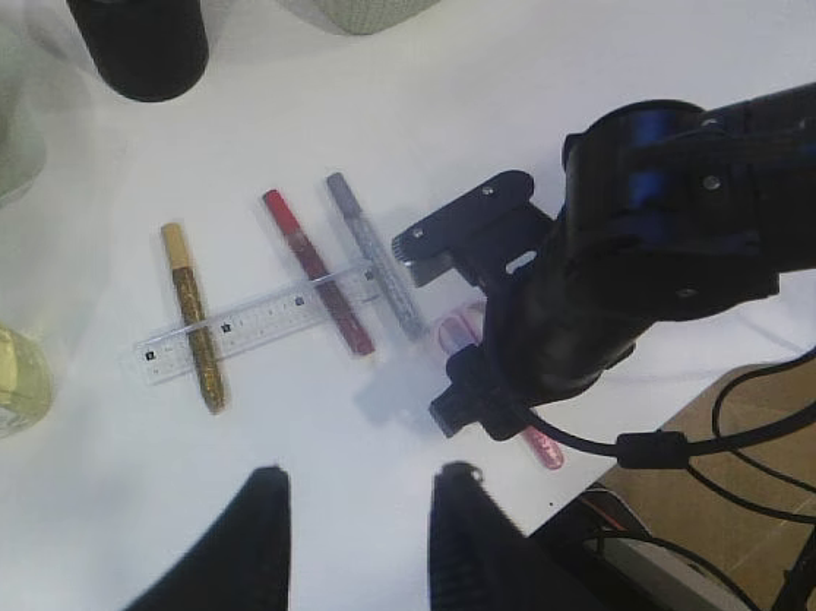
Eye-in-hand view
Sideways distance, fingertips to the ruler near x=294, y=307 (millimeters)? left: 41
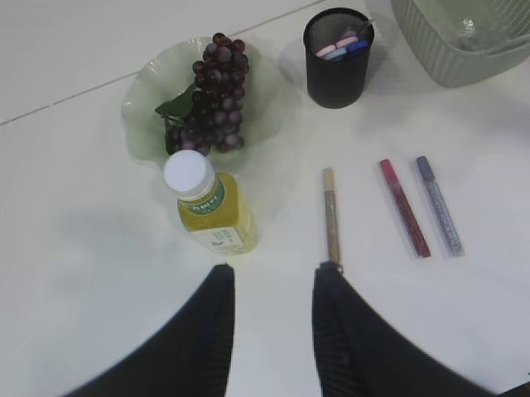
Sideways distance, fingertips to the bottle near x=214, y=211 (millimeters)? left: 52
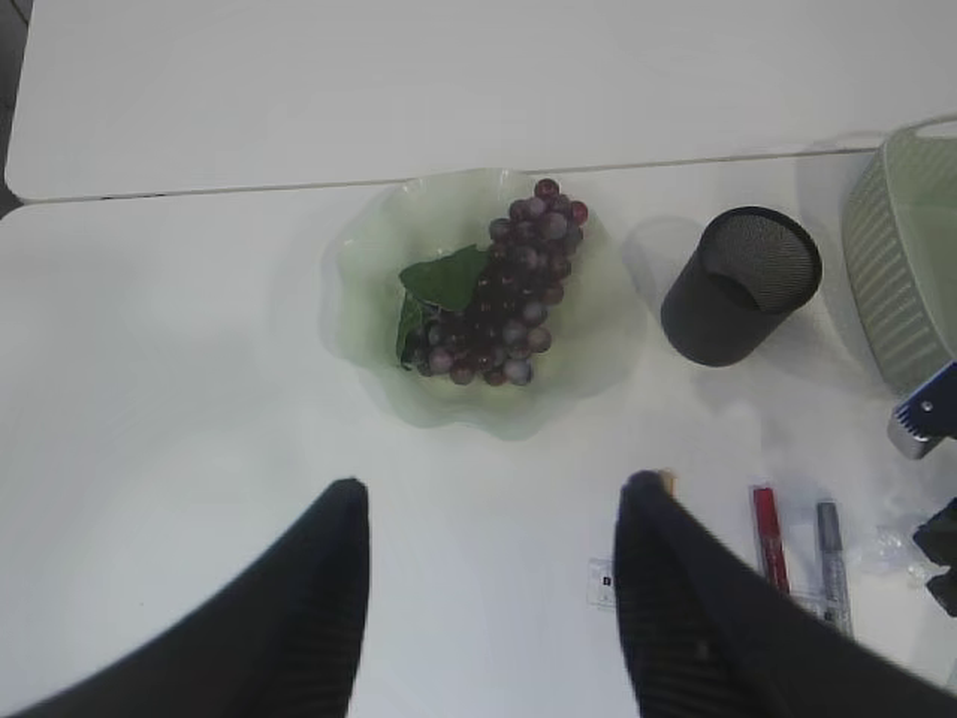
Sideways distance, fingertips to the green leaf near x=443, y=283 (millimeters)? left: 31
